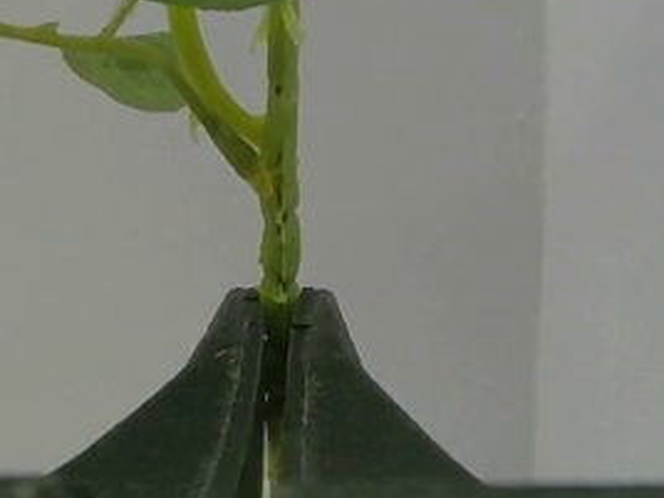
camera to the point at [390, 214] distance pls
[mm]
Estimated at 505 millimeters.
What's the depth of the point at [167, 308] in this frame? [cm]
Maybe 46.7 centimeters.
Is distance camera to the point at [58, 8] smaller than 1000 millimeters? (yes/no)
Yes.
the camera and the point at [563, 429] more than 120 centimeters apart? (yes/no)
No.
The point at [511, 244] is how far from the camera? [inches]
Looks like 21.6 inches.
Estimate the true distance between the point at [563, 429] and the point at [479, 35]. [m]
Close to 0.237 meters.
